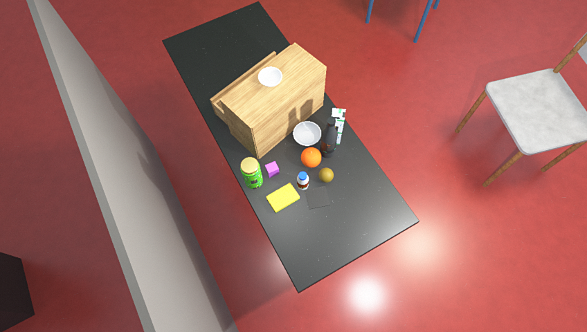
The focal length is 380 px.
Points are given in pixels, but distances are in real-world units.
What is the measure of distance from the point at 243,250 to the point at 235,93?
1.046 meters

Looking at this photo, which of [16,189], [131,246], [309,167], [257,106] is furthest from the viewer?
[16,189]

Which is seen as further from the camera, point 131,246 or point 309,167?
point 309,167

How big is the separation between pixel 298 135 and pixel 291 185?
0.230 m

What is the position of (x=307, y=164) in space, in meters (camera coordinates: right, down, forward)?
(0.054, -0.007, 1.435)

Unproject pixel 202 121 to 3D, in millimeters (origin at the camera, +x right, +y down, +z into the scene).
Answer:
(-591, -290, 2462)

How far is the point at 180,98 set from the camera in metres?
2.542

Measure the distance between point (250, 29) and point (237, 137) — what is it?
1.973 feet

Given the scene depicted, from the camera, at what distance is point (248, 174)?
132.8 cm

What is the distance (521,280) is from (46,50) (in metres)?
2.321

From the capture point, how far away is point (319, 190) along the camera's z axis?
143.7 centimetres

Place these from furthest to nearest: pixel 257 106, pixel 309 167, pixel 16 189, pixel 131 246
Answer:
pixel 16 189
pixel 309 167
pixel 257 106
pixel 131 246

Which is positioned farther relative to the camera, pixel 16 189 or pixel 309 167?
pixel 16 189

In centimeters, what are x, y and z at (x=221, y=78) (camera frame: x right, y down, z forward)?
(-32.0, -38.7, 167.5)

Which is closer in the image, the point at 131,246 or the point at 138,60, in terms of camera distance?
the point at 131,246

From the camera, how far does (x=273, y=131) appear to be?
4.687ft

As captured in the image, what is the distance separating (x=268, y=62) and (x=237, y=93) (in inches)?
6.97

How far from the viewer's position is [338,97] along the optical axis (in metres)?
2.523

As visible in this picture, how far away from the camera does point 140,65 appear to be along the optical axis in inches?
105.10

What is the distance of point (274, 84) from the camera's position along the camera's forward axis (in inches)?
52.34

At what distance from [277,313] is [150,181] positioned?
94.2cm

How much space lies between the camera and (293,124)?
1.517 m

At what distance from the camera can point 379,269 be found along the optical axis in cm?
204.1
